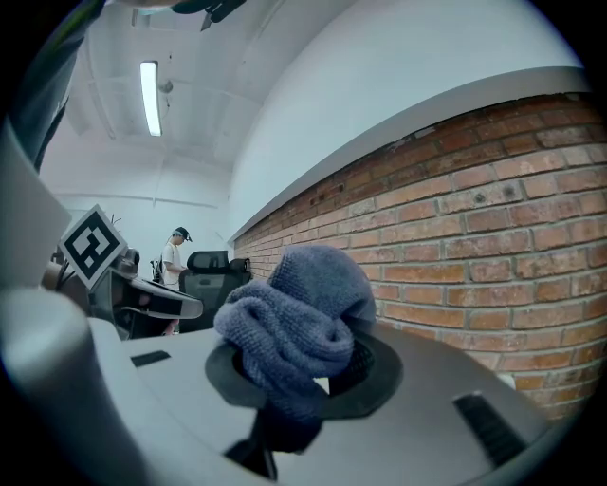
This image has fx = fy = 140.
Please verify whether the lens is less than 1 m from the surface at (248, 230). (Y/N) N
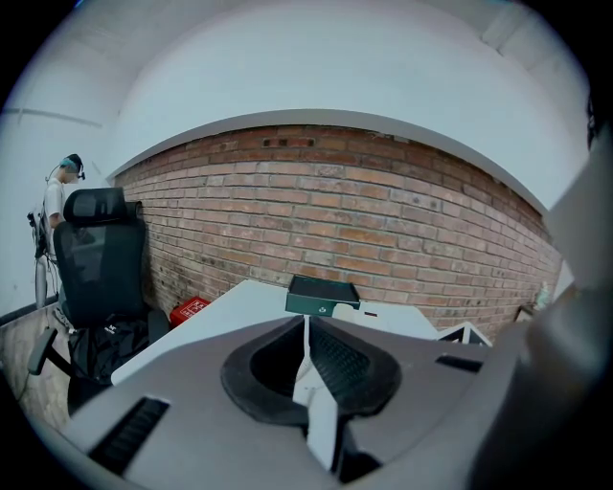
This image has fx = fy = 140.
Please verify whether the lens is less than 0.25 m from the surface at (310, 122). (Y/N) N
